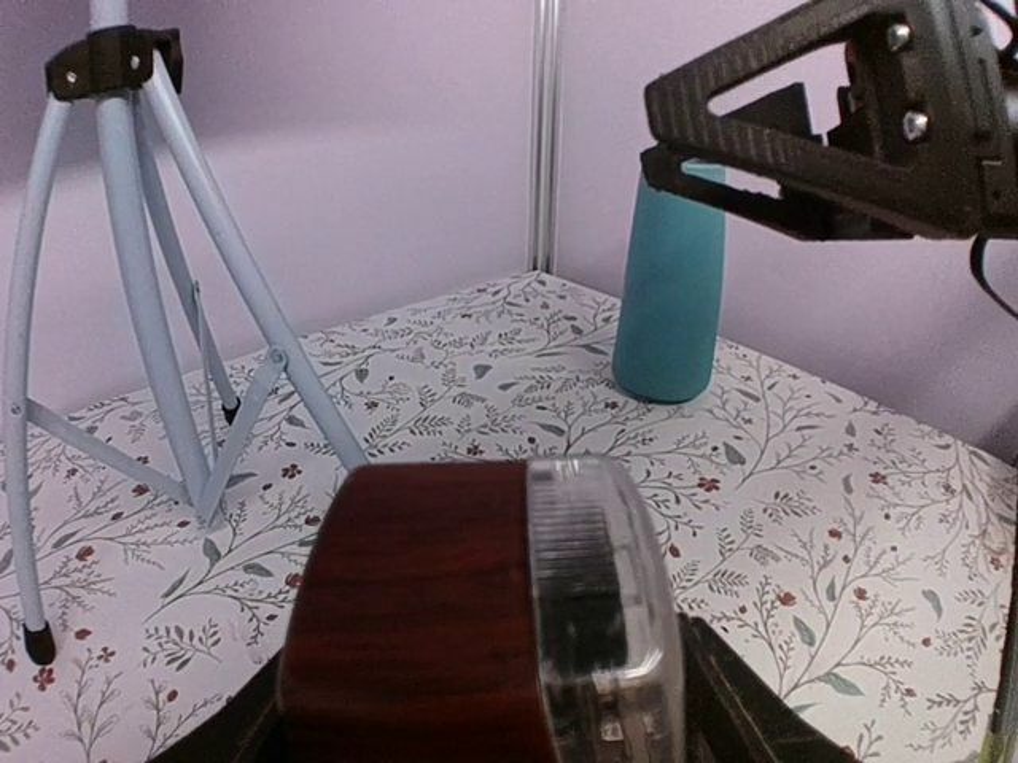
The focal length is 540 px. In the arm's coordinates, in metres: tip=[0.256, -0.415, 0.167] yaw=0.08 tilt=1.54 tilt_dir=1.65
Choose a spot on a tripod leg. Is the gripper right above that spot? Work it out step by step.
Tripod leg: pixel (167, 110)
Spot straight below the gripper: (505, 649)
Offset right in the image: about -0.153 m
Offset up in the image: about 0.157 m
Image right, in the arm's axes = (cos(yaw), sin(yaw)) = (cos(0.08), sin(0.08)) = (0.997, 0.080)
Image up, in the arm's axes = (-sin(yaw), cos(yaw)) = (-0.080, 0.997)
Move = offset right * image right + offset up * image up = -0.153 * (0.997, 0.080) + 0.157 * (-0.080, 0.997) = (-0.165, 0.144) m
Target = tip + move = (0.256, -0.415) + (-0.165, 0.144) = (0.091, -0.271) m
Length of the move = sqrt((-0.165)^2 + 0.144^2) = 0.219 m
Lined up (within 0.02 m)? 0.219 >= 0.02, so no
